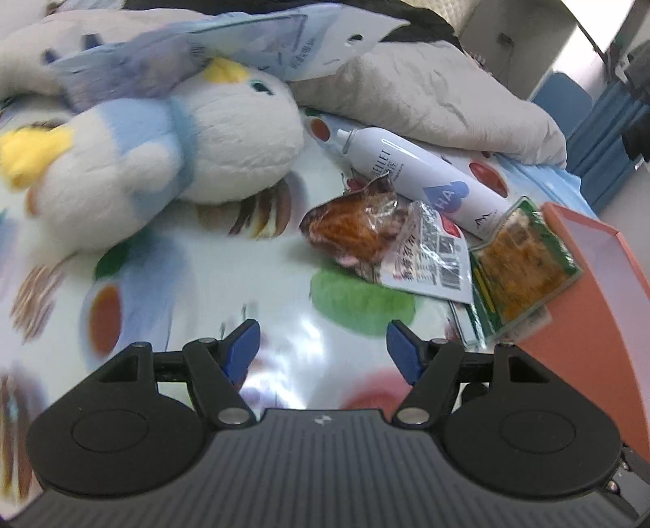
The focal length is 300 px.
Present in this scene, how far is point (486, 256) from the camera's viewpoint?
0.270 meters

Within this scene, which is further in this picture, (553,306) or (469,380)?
(553,306)

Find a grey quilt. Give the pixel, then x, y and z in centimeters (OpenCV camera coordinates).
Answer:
[427,94], at (16.8, -26.5, 42.9)

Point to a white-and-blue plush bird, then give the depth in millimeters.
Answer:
(162, 162), 151 millimeters

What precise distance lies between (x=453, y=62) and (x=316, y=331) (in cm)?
68.2

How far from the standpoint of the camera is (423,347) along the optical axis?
106mm

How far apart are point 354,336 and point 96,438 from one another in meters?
0.191

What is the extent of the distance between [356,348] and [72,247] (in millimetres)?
214

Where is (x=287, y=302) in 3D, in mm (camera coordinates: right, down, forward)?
(-27, 34, 216)

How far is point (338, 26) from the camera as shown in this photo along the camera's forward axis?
205mm

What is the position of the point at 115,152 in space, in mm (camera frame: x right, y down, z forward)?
(-117, -58, 134)

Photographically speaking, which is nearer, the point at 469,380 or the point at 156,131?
the point at 469,380

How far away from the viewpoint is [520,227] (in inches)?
9.35

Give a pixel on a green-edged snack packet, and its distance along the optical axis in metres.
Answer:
(523, 260), 0.234 metres

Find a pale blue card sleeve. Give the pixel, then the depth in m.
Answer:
[194, 57], 0.173 m

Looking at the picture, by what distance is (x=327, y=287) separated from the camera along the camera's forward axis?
23.5cm

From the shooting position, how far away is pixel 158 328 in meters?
0.172

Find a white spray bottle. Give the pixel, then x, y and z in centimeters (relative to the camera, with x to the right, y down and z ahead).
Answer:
(422,179), at (10.2, -8.0, 30.0)

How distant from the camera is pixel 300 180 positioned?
0.295 m

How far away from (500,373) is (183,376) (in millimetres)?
97

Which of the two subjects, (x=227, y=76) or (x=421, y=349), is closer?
(x=421, y=349)

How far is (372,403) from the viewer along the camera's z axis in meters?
0.189
